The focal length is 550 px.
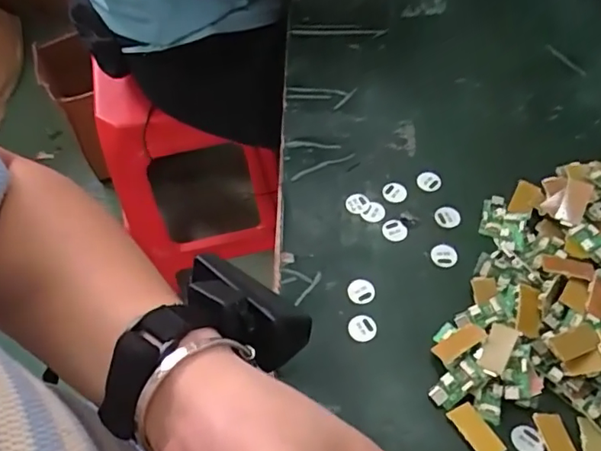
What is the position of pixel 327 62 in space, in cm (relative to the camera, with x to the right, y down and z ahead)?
(2.5, -15.0, 50.7)

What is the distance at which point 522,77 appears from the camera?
1.565 feet

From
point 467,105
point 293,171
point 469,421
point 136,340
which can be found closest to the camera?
point 136,340

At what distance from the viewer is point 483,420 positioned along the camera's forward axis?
29.7 centimetres

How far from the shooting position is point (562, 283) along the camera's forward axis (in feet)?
1.13

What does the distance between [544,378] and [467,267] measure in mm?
83

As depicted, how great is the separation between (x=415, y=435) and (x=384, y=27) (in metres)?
0.39

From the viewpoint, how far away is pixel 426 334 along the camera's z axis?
0.34 metres

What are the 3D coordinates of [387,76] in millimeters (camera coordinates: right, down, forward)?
(78, -133, 490)

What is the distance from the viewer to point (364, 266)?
36.7 cm

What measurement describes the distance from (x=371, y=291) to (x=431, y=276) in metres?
0.04

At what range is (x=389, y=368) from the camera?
0.32 metres

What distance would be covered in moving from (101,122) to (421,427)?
2.502 ft

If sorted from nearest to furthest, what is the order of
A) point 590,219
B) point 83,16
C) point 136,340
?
point 136,340 < point 590,219 < point 83,16

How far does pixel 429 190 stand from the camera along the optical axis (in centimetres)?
40.6

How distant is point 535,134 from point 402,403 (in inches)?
10.06

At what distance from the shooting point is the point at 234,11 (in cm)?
74.7

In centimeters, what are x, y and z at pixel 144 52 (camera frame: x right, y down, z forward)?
(-21.8, -24.3, 76.9)

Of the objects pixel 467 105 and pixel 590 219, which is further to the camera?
pixel 467 105

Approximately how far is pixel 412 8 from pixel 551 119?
19.0cm

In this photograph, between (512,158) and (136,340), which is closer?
(136,340)

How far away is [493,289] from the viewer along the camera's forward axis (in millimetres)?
351
